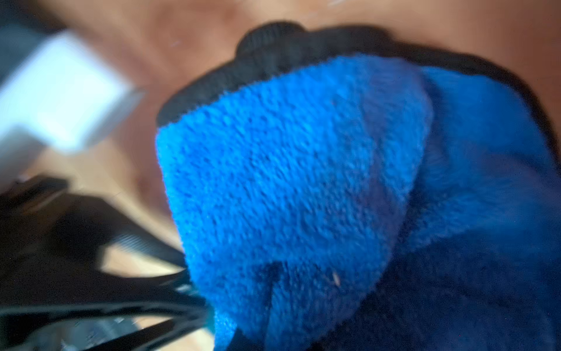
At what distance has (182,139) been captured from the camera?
0.06m

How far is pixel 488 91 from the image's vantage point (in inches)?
3.67

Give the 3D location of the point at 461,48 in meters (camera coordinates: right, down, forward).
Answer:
(0.087, -0.055, 0.092)

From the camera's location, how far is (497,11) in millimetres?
88

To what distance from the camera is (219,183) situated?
0.06 metres

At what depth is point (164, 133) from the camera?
6.4 centimetres

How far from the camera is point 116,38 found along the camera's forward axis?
15.5cm

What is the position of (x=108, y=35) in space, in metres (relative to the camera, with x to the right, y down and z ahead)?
(-0.134, -0.103, 0.157)

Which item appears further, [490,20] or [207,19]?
[207,19]

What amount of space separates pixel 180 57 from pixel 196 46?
0.01m

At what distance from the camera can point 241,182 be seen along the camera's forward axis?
0.06 meters

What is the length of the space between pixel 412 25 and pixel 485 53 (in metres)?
0.03

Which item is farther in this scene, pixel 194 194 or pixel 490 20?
pixel 490 20

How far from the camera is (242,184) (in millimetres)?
60

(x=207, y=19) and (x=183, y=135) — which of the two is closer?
(x=183, y=135)

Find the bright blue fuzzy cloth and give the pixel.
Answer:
(288, 182)

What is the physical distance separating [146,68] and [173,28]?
1.42 inches

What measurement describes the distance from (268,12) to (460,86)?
109mm
